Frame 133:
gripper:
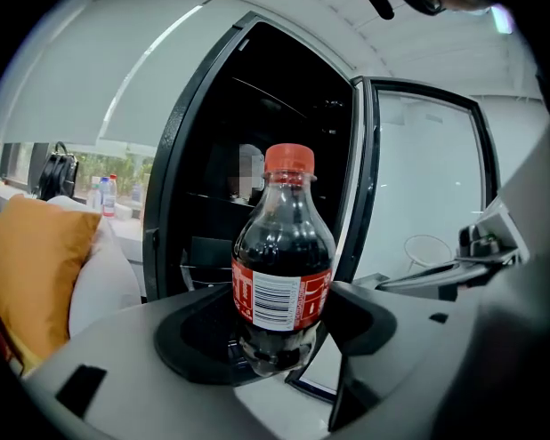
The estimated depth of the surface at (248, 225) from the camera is sixty-four millimetres.
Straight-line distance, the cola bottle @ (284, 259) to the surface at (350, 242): two hundred fifty-four millimetres.
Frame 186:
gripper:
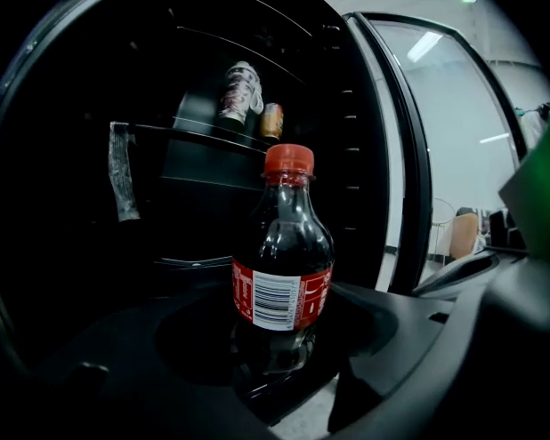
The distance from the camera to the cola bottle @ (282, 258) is fifty-one millimetres.
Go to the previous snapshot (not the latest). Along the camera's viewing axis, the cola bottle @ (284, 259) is fifty-one millimetres out.
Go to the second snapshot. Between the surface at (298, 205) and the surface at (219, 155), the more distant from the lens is the surface at (219, 155).
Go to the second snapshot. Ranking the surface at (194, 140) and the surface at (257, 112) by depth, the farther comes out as the surface at (257, 112).
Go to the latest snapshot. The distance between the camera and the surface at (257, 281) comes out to fifty-two millimetres.
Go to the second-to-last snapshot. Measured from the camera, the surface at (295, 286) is fifty millimetres away.
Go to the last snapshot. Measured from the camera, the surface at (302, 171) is sixty-two millimetres away.
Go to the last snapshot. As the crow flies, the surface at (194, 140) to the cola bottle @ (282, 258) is three hundred thirty-eight millimetres.
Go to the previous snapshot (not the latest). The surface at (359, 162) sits two hundred sixty-two millimetres from the camera.
